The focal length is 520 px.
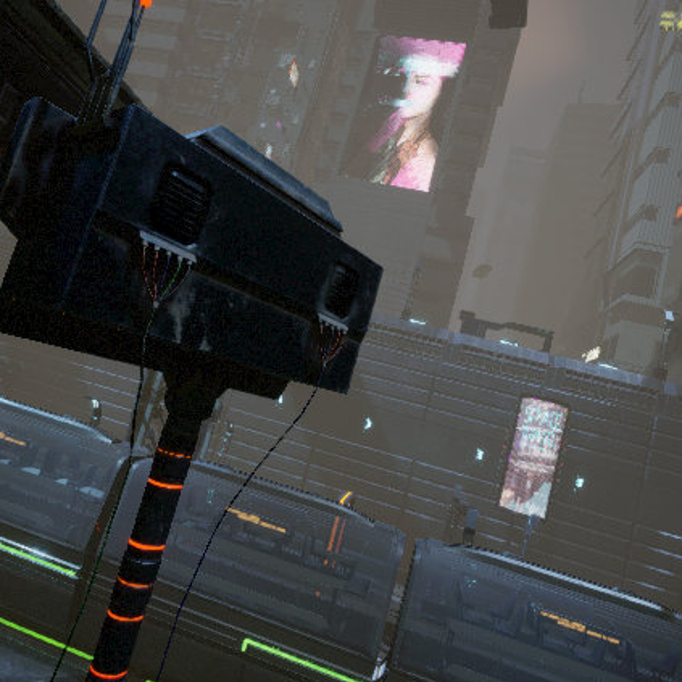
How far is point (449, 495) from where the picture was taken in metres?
29.6

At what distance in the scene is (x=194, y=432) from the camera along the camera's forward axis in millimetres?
3950

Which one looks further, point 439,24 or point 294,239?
point 439,24

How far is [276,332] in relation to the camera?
3986 mm

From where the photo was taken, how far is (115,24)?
50978mm

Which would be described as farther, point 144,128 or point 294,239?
point 294,239

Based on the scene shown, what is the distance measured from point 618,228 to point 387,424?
41304mm

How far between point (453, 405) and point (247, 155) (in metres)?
28.0

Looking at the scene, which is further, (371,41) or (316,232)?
(371,41)

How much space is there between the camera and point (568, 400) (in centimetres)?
2941

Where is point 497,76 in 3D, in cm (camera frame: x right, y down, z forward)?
(1462, -2479, 4824)

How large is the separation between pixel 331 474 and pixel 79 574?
17.9m

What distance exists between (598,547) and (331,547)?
18.2m

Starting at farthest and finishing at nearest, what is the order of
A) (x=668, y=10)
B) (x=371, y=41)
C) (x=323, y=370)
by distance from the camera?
(x=668, y=10) → (x=371, y=41) → (x=323, y=370)

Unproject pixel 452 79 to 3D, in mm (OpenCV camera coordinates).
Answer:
(13604, -32074, 63118)

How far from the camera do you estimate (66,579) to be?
14.2 m

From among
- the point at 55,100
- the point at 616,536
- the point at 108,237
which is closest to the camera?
the point at 108,237

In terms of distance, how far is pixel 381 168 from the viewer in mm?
65694

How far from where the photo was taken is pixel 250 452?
3173 centimetres

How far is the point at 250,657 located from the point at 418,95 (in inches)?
2524

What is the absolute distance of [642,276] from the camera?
49.2 meters

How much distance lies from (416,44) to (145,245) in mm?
72401

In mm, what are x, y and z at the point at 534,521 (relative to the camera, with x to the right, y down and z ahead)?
(8781, 8205, 23667)
